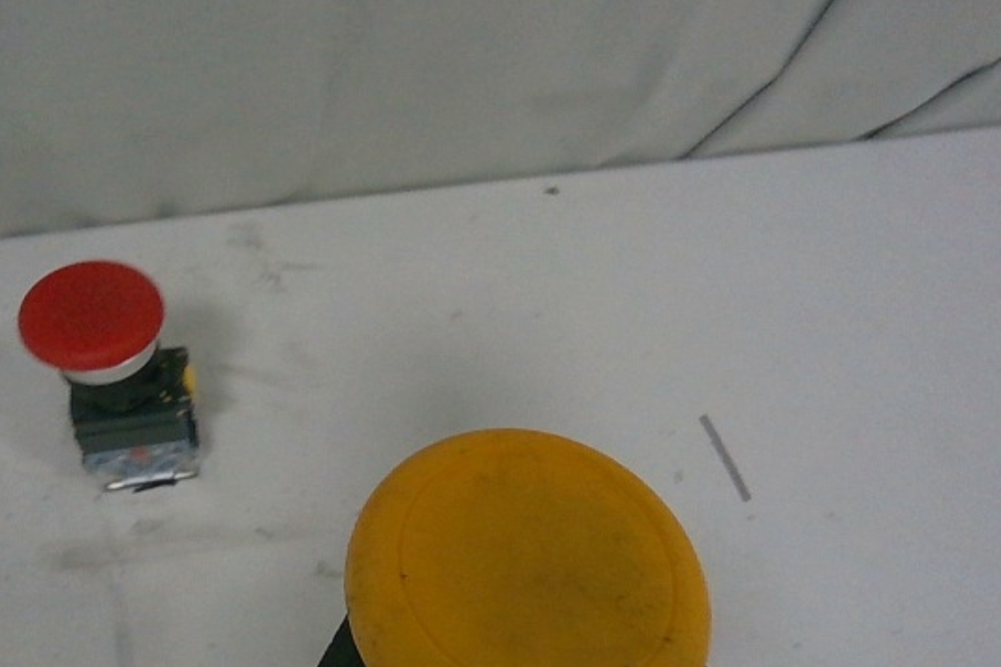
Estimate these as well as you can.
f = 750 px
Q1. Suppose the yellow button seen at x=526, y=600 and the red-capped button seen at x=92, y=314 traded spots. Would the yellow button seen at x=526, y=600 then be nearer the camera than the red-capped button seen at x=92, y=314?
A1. no

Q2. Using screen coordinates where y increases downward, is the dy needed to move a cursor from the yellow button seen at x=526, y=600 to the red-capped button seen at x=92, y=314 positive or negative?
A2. negative

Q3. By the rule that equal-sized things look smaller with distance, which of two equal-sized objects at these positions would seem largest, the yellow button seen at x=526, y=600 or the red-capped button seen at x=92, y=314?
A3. the yellow button

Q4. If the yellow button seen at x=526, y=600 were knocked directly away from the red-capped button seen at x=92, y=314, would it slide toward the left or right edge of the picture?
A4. right

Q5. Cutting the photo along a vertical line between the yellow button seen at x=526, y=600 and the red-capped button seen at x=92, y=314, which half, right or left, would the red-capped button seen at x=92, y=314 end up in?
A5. left

